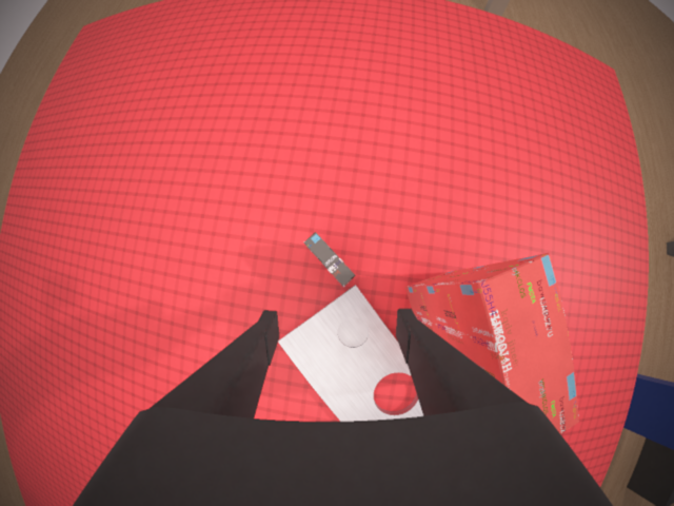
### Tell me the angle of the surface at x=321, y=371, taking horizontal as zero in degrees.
0°

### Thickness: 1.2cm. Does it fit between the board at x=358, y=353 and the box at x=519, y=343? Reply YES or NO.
NO

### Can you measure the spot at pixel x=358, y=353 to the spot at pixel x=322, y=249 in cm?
10.6cm

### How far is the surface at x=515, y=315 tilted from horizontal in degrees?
0°

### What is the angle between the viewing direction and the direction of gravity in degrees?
7°

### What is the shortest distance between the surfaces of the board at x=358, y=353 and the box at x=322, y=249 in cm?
0.5cm

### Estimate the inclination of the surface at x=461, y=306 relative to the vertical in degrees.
0°

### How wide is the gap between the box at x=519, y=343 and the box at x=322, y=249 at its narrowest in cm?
4.9cm

